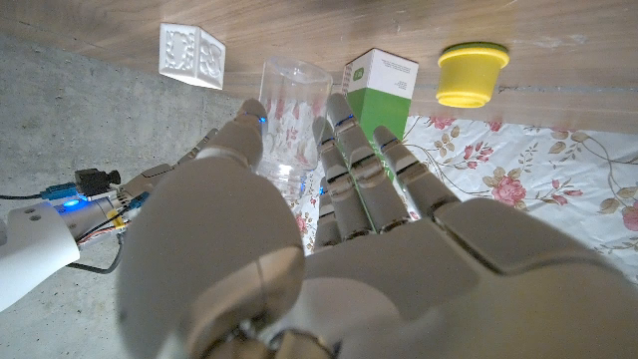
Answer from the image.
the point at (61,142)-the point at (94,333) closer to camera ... The point at (61,142)
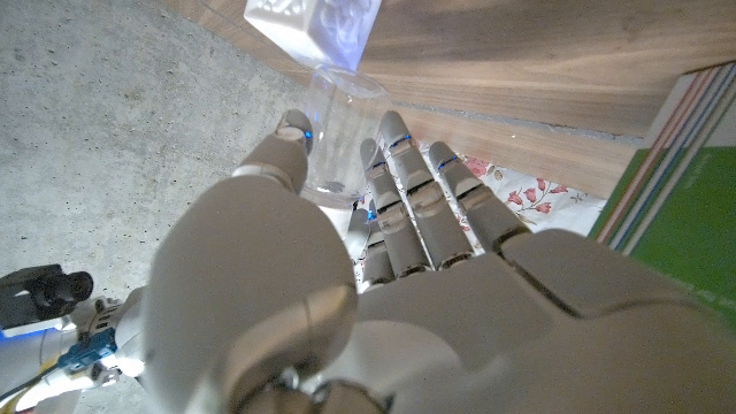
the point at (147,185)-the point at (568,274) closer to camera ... The point at (568,274)
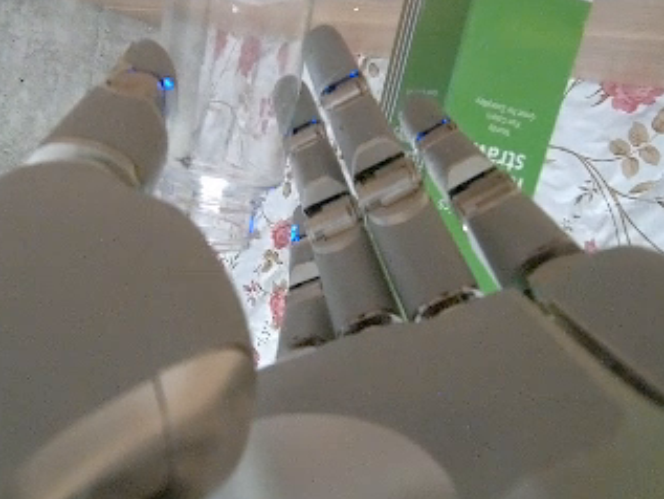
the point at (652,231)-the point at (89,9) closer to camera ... The point at (652,231)
